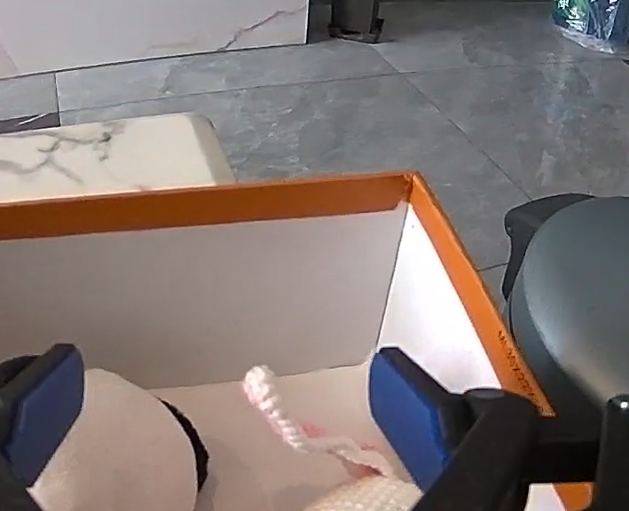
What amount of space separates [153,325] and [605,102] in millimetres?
1542

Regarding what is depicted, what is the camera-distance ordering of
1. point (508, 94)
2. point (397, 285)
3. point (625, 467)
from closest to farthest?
point (625, 467) < point (397, 285) < point (508, 94)

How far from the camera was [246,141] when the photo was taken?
124.0 cm

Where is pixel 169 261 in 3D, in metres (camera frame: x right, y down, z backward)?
(-0.054, 0.002, -0.245)

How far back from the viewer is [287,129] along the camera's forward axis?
4.206ft

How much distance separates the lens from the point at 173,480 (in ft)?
0.657

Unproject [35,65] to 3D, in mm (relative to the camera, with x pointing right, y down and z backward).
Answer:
(-622, -424, -1356)

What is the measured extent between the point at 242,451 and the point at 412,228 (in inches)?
4.60

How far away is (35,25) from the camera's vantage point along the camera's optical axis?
1298 millimetres

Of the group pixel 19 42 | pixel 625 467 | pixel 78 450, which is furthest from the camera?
pixel 19 42

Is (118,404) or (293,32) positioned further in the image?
(293,32)

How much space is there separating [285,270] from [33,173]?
0.806 ft

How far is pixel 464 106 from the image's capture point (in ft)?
4.668

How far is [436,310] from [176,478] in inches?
4.26

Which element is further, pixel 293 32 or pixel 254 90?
pixel 293 32

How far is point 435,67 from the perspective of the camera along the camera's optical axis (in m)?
1.556

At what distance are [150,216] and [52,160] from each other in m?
0.242

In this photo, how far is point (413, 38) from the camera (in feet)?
5.515

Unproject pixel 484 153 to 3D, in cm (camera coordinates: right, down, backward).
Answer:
(33.9, -19.5, -127.9)

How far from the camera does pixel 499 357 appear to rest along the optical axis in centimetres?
19.5

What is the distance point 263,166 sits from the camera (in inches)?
46.54

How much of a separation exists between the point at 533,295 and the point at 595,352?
0.056 meters

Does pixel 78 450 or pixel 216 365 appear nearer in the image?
pixel 78 450
